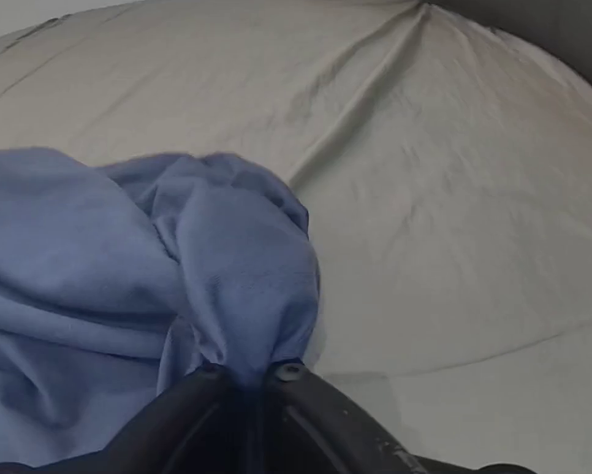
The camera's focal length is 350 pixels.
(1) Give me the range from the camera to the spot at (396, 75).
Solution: 381 mm.
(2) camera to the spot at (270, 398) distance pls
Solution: 88 mm.
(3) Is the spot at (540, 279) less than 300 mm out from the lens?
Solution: Yes.
